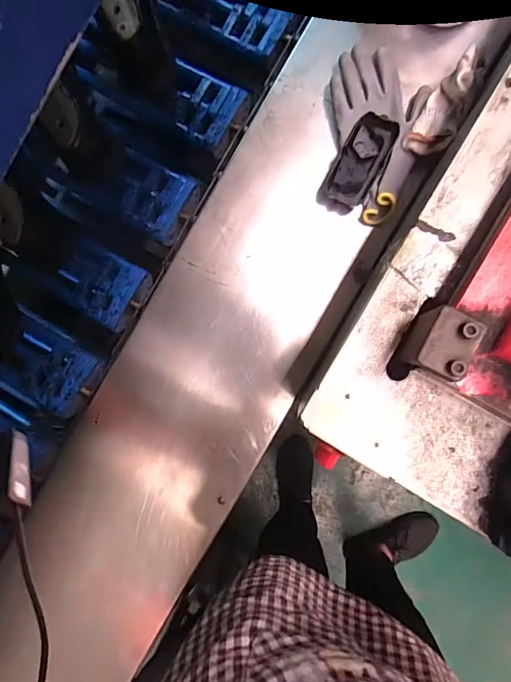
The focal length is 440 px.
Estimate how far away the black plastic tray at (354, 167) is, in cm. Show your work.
Endpoints: (384, 118), (336, 206)
Actual size ~ 12.3 cm
Apparent size = sqrt((384 - 336)**2 + (206 - 118)**2) = 100 px
Distance = focal length * actual size / apparent size = 440 * 12.3 / 100 = 54.1 cm
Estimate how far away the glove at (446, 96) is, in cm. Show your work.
Endpoints: (479, 48), (414, 154)
Actual size ~ 14.4 cm
Apparent size = sqrt((479 - 414)**2 + (154 - 48)**2) = 124 px
Distance = focal length * actual size / apparent size = 440 * 14.4 / 124 = 51.1 cm
